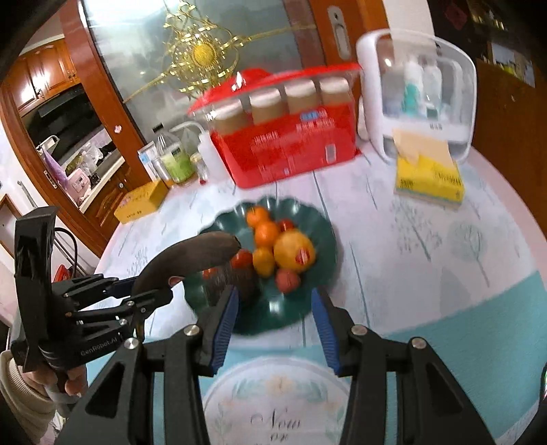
If the robot picked up the yellow box @ column 145, row 200, it would carry it to the big yellow-orange fruit @ column 293, row 248 by moving it to the right in the frame.
Carrying the yellow box @ column 145, row 200 to the yellow tissue pack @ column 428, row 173 means a horizontal move to the right in the frame.
the big yellow-orange fruit @ column 293, row 248 is the destination; in depth from the camera, the yellow box @ column 145, row 200 goes closer
Pushing the yellow box @ column 145, row 200 to the yellow tissue pack moves it, in depth from the camera, closer
In this shot, the vertical image direction of the yellow tissue pack with respect to the big yellow-orange fruit @ column 293, row 248 is up.
